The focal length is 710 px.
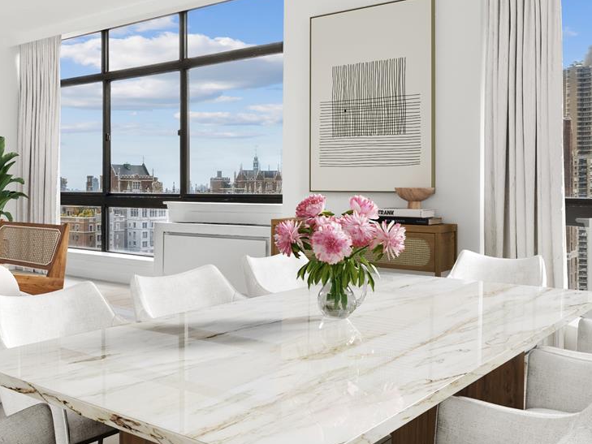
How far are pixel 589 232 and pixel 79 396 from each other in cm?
322

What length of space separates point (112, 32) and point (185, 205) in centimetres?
228

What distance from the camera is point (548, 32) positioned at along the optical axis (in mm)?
4319

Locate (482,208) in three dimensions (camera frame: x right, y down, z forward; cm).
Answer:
(111, -10, 490)

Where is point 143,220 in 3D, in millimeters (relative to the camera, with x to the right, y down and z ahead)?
(-1559, -17, 7045)

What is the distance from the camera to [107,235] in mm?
7269

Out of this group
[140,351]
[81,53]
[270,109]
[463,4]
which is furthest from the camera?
[81,53]

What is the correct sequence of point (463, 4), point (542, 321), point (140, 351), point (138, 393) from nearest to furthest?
point (138, 393) → point (140, 351) → point (542, 321) → point (463, 4)

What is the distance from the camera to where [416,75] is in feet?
16.8

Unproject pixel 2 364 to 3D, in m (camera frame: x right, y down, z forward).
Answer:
(-0.65, 0.32, 1.48)

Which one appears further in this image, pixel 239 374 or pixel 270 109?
pixel 270 109

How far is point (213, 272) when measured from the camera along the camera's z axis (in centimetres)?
277

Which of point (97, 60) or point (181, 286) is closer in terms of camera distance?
point (181, 286)

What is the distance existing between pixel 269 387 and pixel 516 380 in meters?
1.43

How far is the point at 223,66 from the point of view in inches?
253

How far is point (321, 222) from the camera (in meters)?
2.08

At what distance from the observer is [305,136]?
562 cm

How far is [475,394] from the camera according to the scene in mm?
2643

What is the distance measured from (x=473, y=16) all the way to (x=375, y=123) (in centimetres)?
92

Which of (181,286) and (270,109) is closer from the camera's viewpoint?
(181,286)

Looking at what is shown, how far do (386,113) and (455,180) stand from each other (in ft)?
2.20

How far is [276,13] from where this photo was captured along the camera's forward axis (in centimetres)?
611

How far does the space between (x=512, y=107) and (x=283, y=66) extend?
6.51 feet
